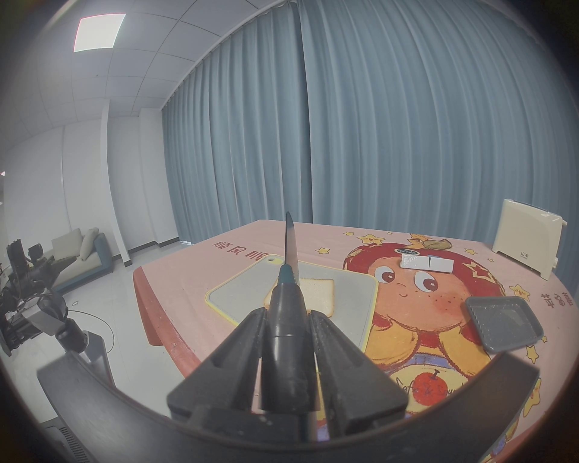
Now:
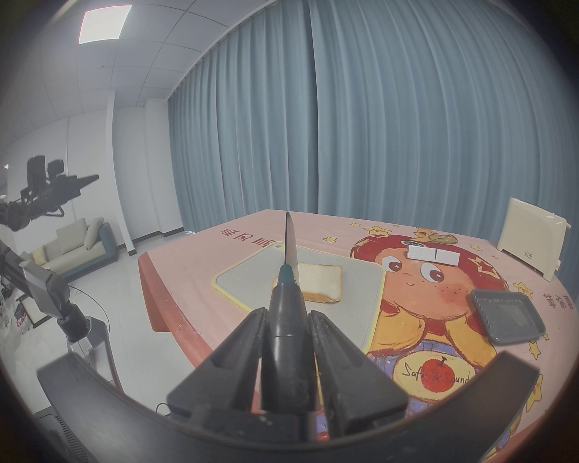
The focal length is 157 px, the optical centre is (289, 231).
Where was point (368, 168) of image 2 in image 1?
[360, 175]
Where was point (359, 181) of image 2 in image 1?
[352, 189]
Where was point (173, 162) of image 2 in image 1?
[167, 172]
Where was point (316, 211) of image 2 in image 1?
[310, 220]
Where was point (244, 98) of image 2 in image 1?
[237, 108]
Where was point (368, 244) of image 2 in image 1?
[362, 253]
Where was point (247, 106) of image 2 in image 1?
[240, 116]
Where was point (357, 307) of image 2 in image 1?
[349, 321]
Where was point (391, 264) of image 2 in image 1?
[384, 275]
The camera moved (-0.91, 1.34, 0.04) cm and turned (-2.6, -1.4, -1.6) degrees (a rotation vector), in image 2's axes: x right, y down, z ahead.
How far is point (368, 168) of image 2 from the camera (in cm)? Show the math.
In image 1: (360, 175)
Lens distortion: too large to triangulate
Depth by eye ≈ 90.3 cm
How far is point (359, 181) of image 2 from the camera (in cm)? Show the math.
In image 1: (352, 189)
Lens distortion: small
Without the rotation = (352, 189) rotated by (2.6, 1.4, 1.6) degrees = (359, 183)
Disparity in y = 183 − 181 = 2 px, too small to triangulate
Depth by eye ≈ 94.6 cm
